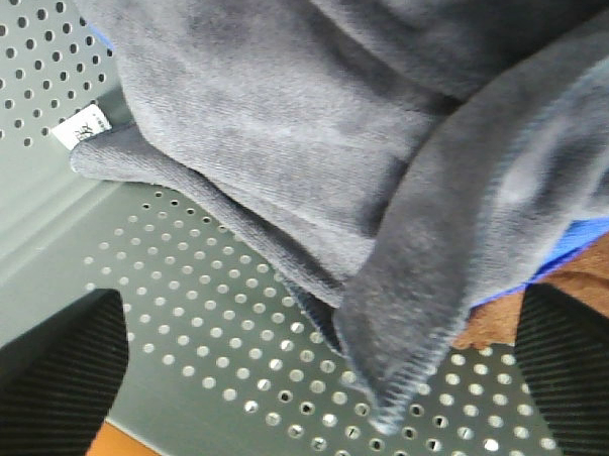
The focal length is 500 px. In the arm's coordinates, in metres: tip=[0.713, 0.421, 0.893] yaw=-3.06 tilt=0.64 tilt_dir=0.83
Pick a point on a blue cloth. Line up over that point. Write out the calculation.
Blue cloth: at (582, 233)
Going straight down, the gripper lands at: (401, 190)
Offset right in the image ≈ 0.056 m
Offset up in the image ≈ -0.023 m
Image right, in the arm's axes = (cos(yaw), sin(yaw)) = (cos(-3.06), sin(-3.06)) = (-0.997, -0.082)
Image up, in the arm's axes = (-sin(yaw), cos(yaw)) = (0.082, -0.997)
Move = offset right · image right + offset up · image up = 0.056 · (-0.997, -0.082) + (-0.023) · (0.082, -0.997) = (-0.058, 0.018) m
New position = tip + move = (0.713, 0.421) + (-0.058, 0.018) = (0.655, 0.439) m
Distance to move = √((-0.058)² + 0.018²) = 0.061 m
Lined up before moving (within 0.02 m)? 0.061 ≥ 0.02, so no
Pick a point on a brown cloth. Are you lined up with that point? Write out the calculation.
Brown cloth: at (604, 276)
Going straight down, the gripper lands at: (401, 190)
Offset right in the image ≈ 0.072 m
Offset up in the image ≈ -0.047 m
Image right, in the arm's axes = (cos(yaw), sin(yaw)) = (cos(-3.06), sin(-3.06)) = (-0.997, -0.082)
Image up, in the arm's axes = (-sin(yaw), cos(yaw)) = (0.082, -0.997)
Move = offset right · image right + offset up · image up = 0.072 · (-0.997, -0.082) + (-0.047) · (0.082, -0.997) = (-0.076, 0.041) m
New position = tip + move = (0.713, 0.421) + (-0.076, 0.041) = (0.637, 0.462) m
Distance to move = √((-0.076)² + 0.041²) = 0.086 m
Lined up (within 0.02 m)? 0.086 ≥ 0.02, so no
